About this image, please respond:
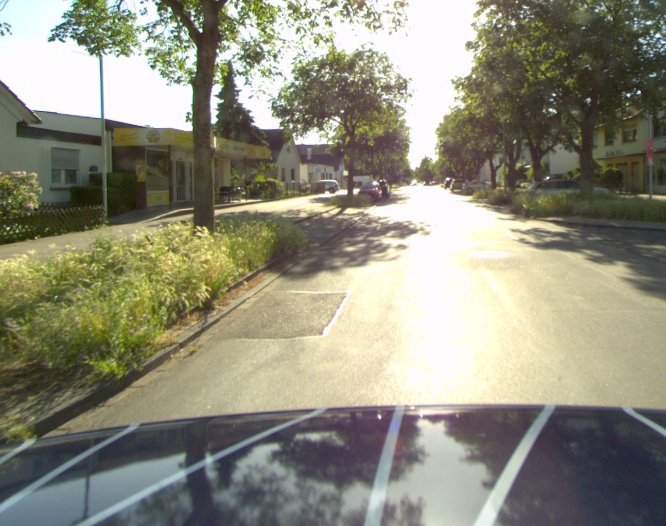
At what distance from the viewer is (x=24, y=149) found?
15343 mm

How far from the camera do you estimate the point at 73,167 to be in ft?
57.2

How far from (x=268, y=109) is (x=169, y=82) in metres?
15.8

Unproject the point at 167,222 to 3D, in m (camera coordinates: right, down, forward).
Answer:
(-5.83, -1.58, 17.22)

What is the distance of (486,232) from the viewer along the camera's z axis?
497 inches

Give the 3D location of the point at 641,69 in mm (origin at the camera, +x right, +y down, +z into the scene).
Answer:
(12323, -7554, 15018)

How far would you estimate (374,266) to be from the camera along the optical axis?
8.80 meters

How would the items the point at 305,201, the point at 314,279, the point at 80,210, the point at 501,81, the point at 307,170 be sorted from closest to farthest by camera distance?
1. the point at 314,279
2. the point at 80,210
3. the point at 501,81
4. the point at 305,201
5. the point at 307,170

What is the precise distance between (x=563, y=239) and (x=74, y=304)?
10511 millimetres

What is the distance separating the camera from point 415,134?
5076cm

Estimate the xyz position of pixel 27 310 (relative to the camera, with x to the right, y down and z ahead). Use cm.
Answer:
(-323, 45, 555)

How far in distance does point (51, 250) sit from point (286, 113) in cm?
1740

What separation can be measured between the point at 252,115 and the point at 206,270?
2668cm

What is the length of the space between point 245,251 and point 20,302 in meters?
3.26

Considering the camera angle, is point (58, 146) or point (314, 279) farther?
point (58, 146)

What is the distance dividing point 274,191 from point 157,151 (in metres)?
10.4

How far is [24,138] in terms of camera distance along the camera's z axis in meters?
15.2

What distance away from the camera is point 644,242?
393 inches

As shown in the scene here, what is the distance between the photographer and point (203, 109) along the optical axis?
8.23 meters

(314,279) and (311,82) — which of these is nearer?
(314,279)

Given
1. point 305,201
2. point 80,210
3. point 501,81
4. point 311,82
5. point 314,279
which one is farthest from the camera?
point 305,201

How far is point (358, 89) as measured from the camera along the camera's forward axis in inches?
1017

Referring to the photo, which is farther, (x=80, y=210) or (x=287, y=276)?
(x=80, y=210)
